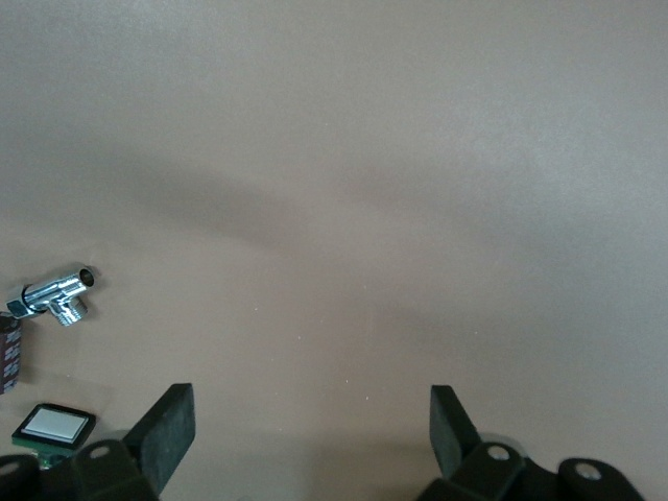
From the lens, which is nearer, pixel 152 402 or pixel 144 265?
pixel 144 265

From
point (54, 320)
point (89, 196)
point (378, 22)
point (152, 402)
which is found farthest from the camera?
point (152, 402)

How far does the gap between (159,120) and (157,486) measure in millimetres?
229

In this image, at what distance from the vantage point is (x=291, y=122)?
27.3 centimetres

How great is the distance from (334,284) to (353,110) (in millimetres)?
129

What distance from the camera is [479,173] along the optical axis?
28.8 cm

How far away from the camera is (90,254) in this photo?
0.303m

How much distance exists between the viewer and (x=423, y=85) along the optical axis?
26.6 cm

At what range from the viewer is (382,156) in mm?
282

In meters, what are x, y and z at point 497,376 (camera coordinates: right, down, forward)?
(0.139, 0.106, 0.350)

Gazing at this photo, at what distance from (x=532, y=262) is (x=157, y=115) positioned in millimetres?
293

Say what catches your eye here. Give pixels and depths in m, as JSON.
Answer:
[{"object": "flat white-faced square switch", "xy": [52, 426], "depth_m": 0.335}, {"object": "chrome valve fitting", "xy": [57, 296], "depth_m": 0.295}]

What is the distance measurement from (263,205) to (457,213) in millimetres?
142

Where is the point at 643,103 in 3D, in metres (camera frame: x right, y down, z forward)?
(0.208, -0.103, 0.273)

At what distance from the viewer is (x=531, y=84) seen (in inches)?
10.51

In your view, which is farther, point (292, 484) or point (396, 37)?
point (292, 484)

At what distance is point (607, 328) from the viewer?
1.100 feet

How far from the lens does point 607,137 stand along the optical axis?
28.0 centimetres
